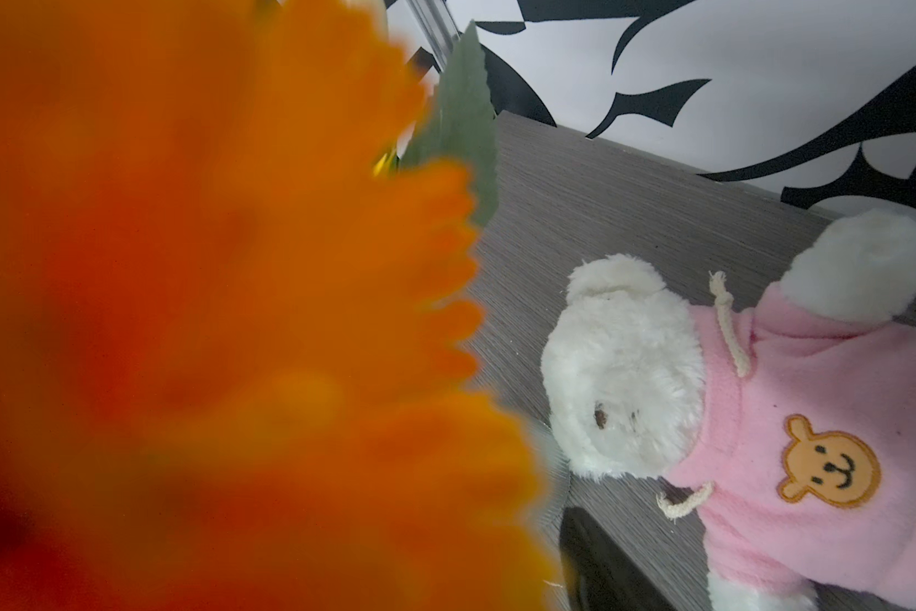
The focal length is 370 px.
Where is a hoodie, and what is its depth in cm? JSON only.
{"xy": [854, 379], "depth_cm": 16.5}
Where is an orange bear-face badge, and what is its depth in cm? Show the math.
Pixel: (828, 468)
Endpoints: (826, 502), (835, 431)
Apparent size = sqrt((835 - 826)**2 + (502 - 431)**2) = 72 px
Real size ~ 3.0 cm
Depth = focal length * real size / apparent size = 370 * 3.0 / 72 = 15.4 cm
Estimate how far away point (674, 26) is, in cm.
28.1
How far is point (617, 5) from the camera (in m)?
0.302
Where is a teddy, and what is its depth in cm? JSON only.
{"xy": [625, 379], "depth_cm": 20.7}
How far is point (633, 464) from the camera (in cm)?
21.0
